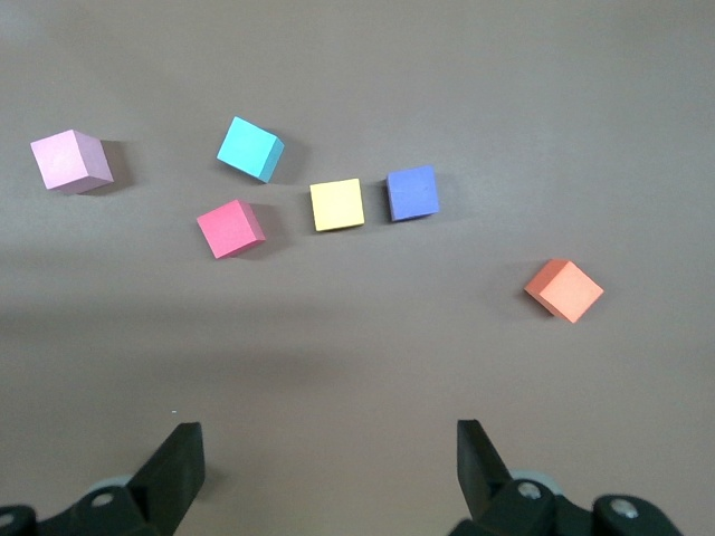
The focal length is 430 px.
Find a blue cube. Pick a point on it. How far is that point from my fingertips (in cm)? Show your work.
Where the fingertips would meet: at (331, 427), depth ≈ 16.4 cm
Blue cube: at (251, 150), depth ≈ 55.4 cm
Ahead = object depth - fingertip depth = 55.4 - 16.4 = 39.0 cm
Right of the fingertips ≈ -12.8 cm
Down from the fingertips ≈ -21.3 cm
Straight-line distance = √(ahead² + right² + down²) = √(39.0² + (-12.8)² + (-21.3)²) = 46.2 cm
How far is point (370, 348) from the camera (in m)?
0.629
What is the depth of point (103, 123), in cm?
61.2
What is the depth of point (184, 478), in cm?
13.3
